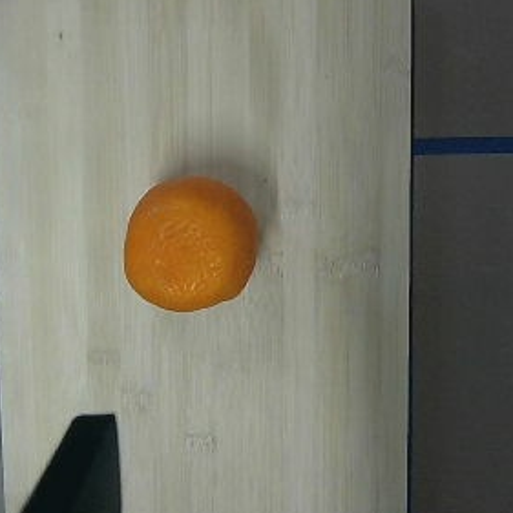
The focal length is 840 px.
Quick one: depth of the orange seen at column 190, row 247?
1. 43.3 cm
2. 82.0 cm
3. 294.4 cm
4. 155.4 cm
1
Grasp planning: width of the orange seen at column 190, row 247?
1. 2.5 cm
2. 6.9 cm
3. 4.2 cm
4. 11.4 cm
2
